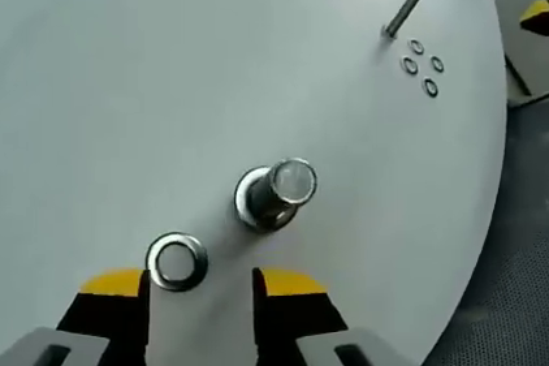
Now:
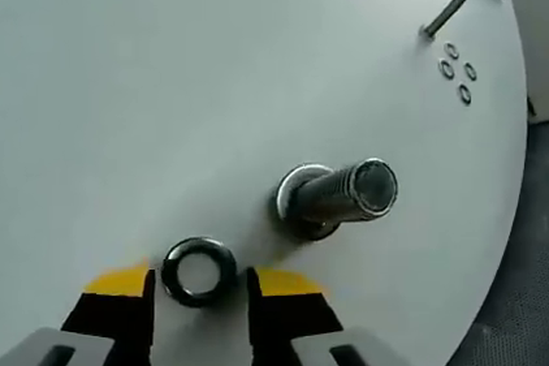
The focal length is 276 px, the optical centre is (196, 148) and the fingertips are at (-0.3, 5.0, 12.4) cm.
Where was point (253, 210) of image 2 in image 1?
[220, 207]
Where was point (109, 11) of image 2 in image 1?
[97, 40]
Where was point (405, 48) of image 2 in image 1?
[370, 49]
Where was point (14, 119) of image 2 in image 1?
[19, 142]
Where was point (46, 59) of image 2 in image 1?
[43, 87]
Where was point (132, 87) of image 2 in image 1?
[118, 109]
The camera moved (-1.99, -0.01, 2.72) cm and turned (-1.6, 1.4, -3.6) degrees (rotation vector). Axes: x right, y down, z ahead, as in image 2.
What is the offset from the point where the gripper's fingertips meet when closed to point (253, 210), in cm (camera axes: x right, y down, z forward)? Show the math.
Match in image 1: (220, 207)
Lens distortion: small
Corrected for the turn = (220, 207) rotated by (1.6, -1.4, 3.6) degrees = (210, 200)
Disparity in x = 210 - 253 = -43 px
Pixels from centre = 210 - 196 = 14 px
Depth = (focal length · move right - pixels from centre · move ahead) / disparity = (276 · (-1.99) - 14 · 2.72) / (-43) = (-549.24 - 38.08) / (-43) = -587.32 / (-43) = 13.7 cm
Right of the camera = (x - centre x) · depth / focal length = (253 - 196) · 13.7 / 276 = 2.8 cm
Down from the camera = (y - centre y) · depth / focal length = (210 - 148) · 13.7 / 276 = 3.1 cm
Offset = (right, down, depth) - fingertips = (2.8, 3.1, 13.7) - (-0.3, 5.0, 12.4) = (3.1, -1.9, 1.3) cm
Between the fingers? no
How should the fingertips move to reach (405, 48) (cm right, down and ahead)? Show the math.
Match in image 1: (370, 49)
Lens distortion: too large to triangulate
Depth ≈ 15.8 cm
Right of the camera ≈ 16.2 cm
Down from the camera ≈ -7.7 cm
Offset = (right, down, depth) - fingertips = (16.2, -7.7, 15.8) - (-0.3, 5.0, 12.4) = (16.5, -12.7, 3.4) cm
Between the fingers? no
